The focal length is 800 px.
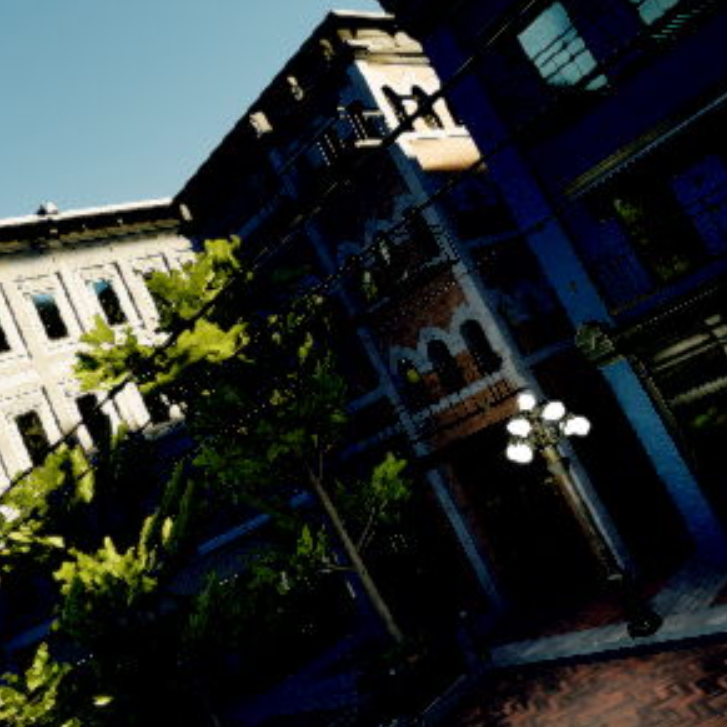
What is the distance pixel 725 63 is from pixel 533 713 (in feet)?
30.7

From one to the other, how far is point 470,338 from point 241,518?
9537 millimetres

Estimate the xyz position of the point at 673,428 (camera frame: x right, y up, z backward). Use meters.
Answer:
(4.89, -0.97, -12.95)

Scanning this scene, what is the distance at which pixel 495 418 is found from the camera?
15600 mm

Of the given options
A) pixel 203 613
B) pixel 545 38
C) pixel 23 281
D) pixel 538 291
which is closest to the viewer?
pixel 203 613

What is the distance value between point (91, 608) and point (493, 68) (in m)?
10.6

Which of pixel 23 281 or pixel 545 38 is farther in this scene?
pixel 23 281

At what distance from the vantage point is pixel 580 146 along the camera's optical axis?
12.9 m

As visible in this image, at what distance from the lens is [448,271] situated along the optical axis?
15438 millimetres

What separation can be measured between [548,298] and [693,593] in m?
6.44

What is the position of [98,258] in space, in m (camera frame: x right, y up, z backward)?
(-7.54, 3.05, -22.26)

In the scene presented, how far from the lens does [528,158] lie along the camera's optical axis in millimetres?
13466

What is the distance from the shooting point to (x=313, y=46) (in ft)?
52.4

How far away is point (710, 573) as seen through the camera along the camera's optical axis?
12761mm

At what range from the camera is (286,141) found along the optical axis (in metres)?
17.5

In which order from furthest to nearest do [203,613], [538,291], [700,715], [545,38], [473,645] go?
[538,291]
[473,645]
[545,38]
[203,613]
[700,715]

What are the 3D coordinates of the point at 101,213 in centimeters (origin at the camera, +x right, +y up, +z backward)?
(-747, 433, -2218)

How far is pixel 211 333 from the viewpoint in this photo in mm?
11905

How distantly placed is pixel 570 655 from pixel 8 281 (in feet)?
52.8

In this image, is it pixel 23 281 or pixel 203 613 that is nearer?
pixel 203 613

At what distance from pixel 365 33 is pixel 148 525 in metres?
11.1

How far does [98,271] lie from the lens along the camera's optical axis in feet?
72.8

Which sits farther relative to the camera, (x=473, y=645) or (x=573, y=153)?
(x=473, y=645)
